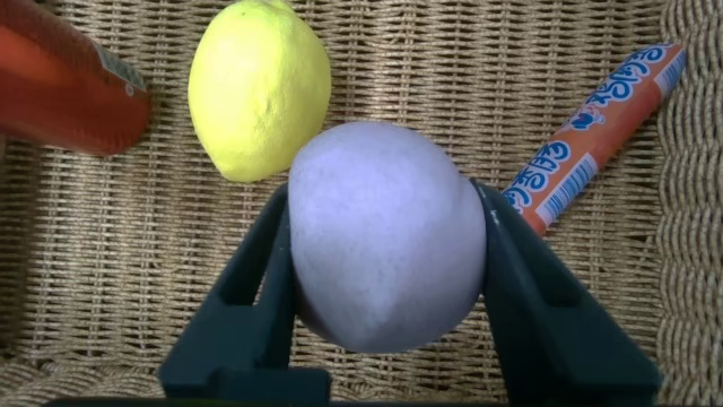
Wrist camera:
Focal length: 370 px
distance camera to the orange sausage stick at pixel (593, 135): 18.3 cm.
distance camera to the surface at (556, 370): 7.3 cm.
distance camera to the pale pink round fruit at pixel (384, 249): 9.1 cm.
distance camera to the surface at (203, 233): 21.3 cm.
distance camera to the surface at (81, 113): 17.0 cm.
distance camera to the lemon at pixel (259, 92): 15.7 cm.
